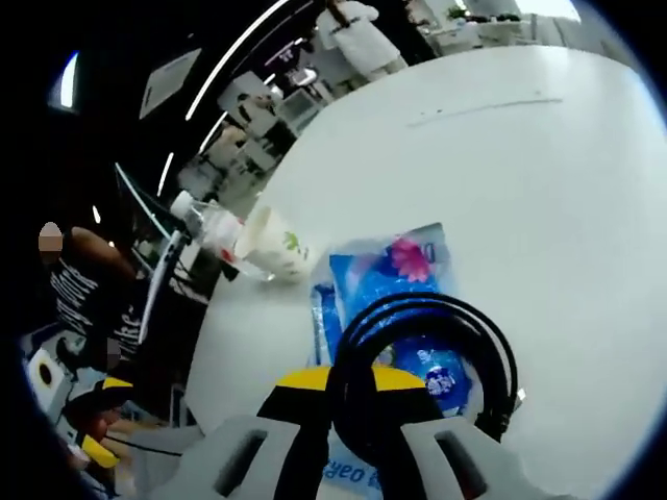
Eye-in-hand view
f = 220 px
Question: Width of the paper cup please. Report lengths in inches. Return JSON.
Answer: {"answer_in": 2.2}

